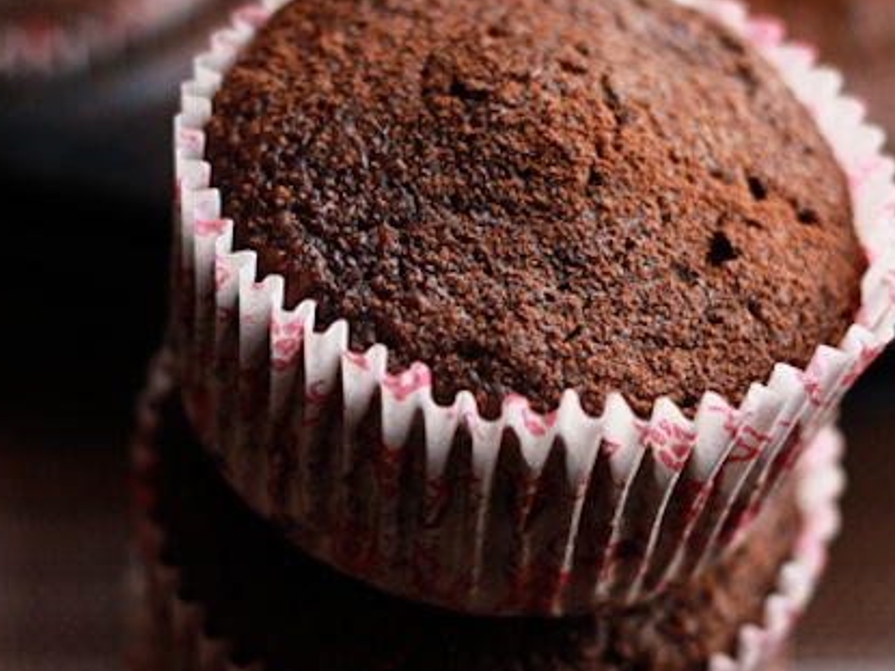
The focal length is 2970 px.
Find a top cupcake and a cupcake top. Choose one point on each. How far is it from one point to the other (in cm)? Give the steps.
Top cupcake: at (520, 270), depth ≈ 28.1 cm
Cupcake top: at (533, 180), depth ≈ 28.3 cm
Gap in the image plane ≈ 0.9 cm
Depth gap = 28.3 - 28.1 = 0.2 cm
Straight-line distance = √(gap in the image plane² + depth gap²) = √(0.9² + 0.2²) = 0.9 cm
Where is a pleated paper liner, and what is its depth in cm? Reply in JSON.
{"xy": [516, 460], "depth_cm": 27.4}
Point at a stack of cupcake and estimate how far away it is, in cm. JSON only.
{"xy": [494, 469], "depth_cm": 27.5}
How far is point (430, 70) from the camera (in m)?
0.287
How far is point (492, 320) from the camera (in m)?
0.278
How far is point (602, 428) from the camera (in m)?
0.272
